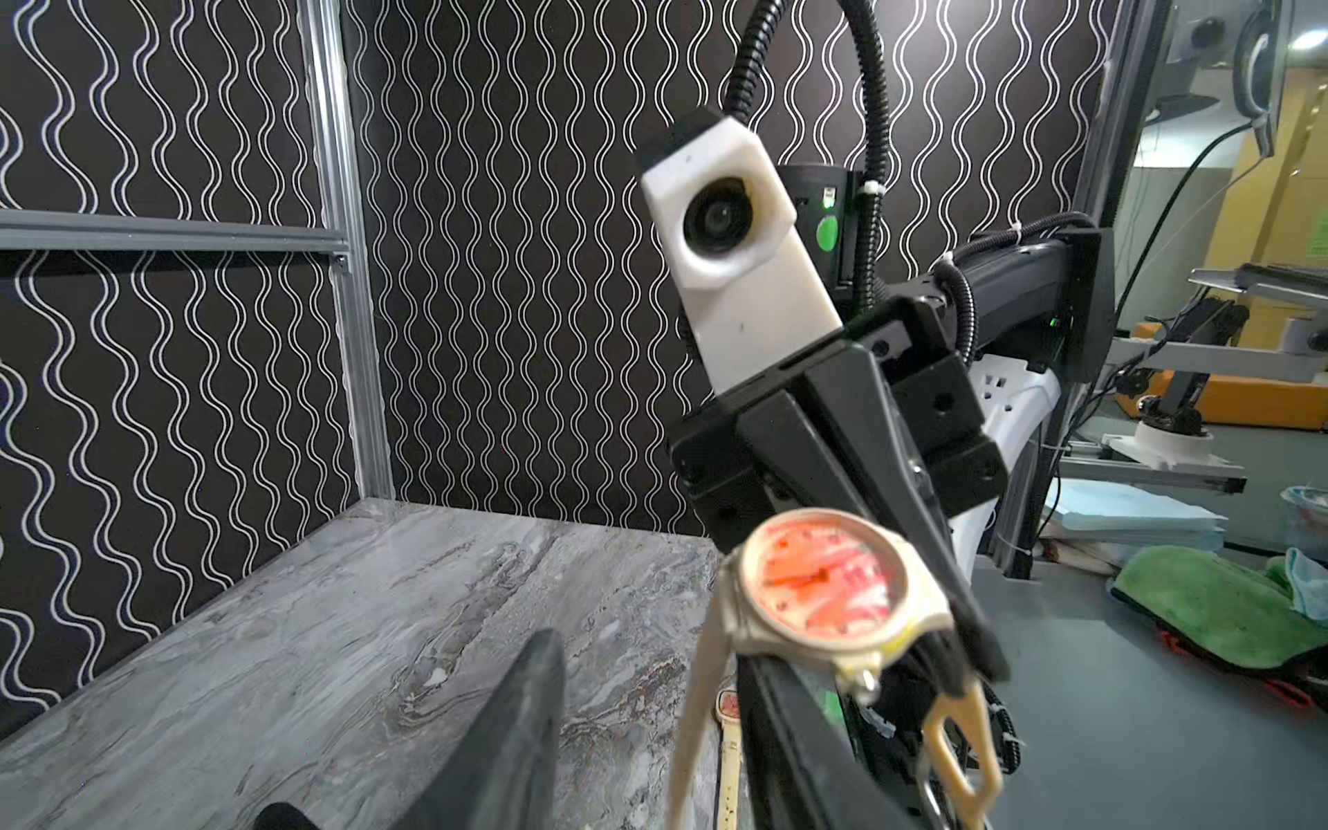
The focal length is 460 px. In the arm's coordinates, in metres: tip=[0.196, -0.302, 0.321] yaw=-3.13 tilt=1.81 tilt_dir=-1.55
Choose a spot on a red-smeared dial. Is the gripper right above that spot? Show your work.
Red-smeared dial: pixel (827, 582)
Going straight down, the gripper lands: below the image
Offset right in the image ≈ 0.032 m
Offset up in the image ≈ -0.006 m (measured in the arm's xy plane; from this camera angle, the point appears above the landing spot)
Image right, in the arm's axes = (cos(yaw), sin(yaw)) = (cos(-3.13), sin(-3.13)) = (-1.000, -0.012)
Image up, in the arm's axes = (-sin(yaw), cos(yaw)) = (0.012, -1.000)
Move = offset right × image right + offset up × image up = 0.032 × (-1.000, -0.012) + (-0.006) × (0.012, -1.000) = (-0.032, 0.006) m
Target = tip + move = (0.196, -0.302) + (-0.032, 0.006) = (0.164, -0.296) m
Length of the move = √((-0.032)² + 0.006²) = 0.033 m
Lined up (within 0.02 m)? 0.033 ≥ 0.02, so no
